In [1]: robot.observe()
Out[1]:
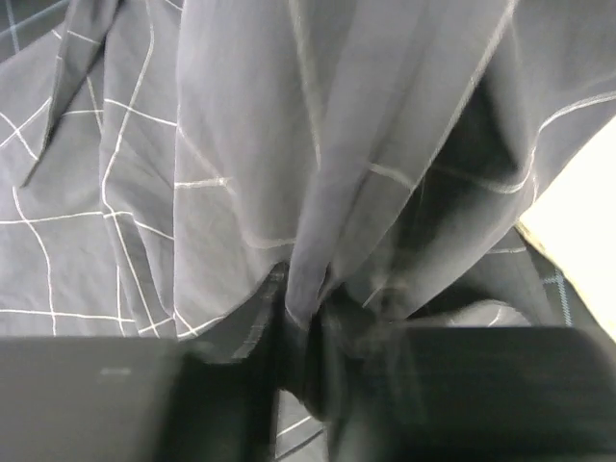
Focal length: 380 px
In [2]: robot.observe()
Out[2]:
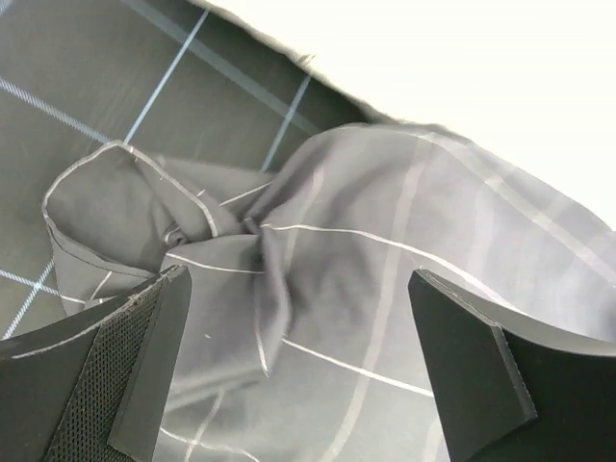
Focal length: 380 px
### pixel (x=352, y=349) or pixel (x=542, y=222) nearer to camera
Pixel (x=352, y=349)

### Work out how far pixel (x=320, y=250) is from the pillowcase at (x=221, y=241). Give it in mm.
74 mm

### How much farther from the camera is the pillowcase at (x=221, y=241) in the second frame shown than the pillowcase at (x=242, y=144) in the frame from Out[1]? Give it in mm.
132 mm

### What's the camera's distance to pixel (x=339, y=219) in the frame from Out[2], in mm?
291 mm

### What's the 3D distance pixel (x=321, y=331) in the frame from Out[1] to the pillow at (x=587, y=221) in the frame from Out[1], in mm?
155 mm

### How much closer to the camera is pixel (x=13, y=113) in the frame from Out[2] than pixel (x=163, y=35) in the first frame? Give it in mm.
68 mm

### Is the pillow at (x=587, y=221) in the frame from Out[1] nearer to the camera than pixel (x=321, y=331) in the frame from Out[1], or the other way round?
Pixel (x=321, y=331) in the frame from Out[1]

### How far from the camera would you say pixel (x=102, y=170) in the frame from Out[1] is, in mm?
312 mm

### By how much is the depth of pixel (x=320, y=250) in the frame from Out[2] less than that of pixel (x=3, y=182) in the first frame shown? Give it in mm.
50 mm

